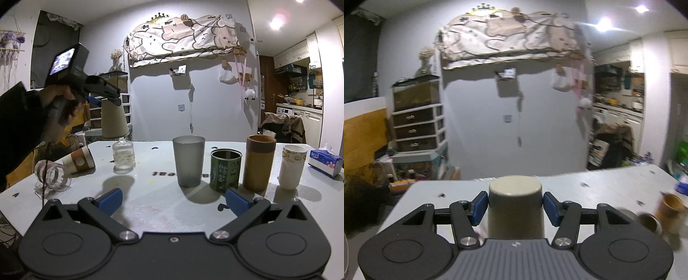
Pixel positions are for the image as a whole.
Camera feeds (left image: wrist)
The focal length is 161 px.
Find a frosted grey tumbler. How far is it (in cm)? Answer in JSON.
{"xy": [189, 160], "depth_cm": 34.9}
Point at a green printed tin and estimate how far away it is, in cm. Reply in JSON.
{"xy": [225, 170], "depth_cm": 32.3}
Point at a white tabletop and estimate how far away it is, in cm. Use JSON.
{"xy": [150, 200], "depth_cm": 32.7}
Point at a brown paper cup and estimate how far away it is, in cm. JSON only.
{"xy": [78, 160], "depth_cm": 43.6}
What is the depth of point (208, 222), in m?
0.255
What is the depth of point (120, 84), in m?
1.193
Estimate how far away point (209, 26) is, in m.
1.004
